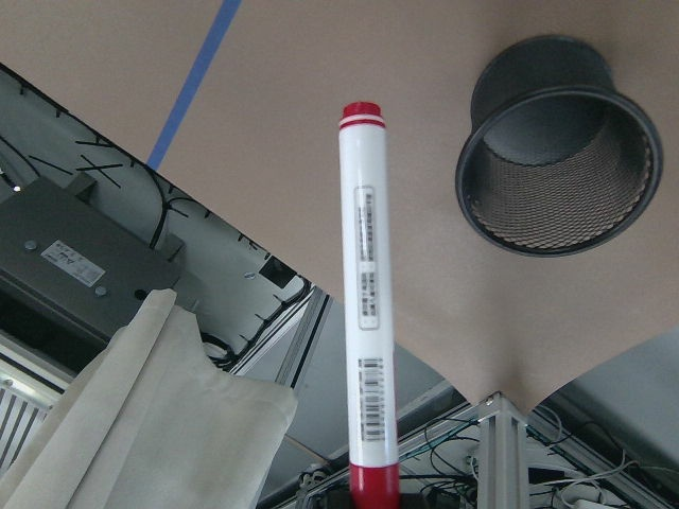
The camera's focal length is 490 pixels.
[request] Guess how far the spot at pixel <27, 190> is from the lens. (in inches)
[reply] Estimated at 50.4 inches.
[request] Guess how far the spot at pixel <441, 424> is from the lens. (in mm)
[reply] Its depth is about 1773 millimetres.
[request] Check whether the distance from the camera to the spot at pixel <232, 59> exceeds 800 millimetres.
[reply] no
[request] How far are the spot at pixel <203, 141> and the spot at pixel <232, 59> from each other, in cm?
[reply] Just about 7.4 centimetres.
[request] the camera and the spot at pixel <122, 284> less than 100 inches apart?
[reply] yes
